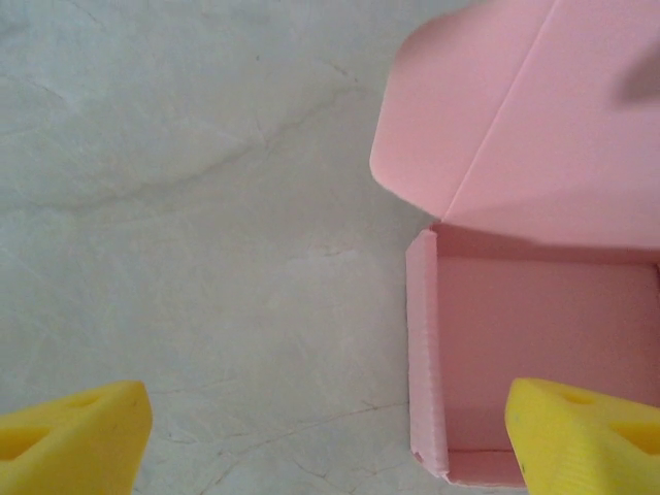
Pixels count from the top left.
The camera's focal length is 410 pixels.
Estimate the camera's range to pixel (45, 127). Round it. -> About 0.22 m from the camera.
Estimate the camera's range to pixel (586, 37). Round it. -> About 0.11 m from the camera.
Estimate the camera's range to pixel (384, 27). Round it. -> About 0.26 m from the camera.
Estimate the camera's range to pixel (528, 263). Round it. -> About 0.22 m from the camera.
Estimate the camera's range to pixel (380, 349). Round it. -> About 0.21 m from the camera.
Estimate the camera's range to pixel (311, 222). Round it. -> About 0.22 m from the camera.
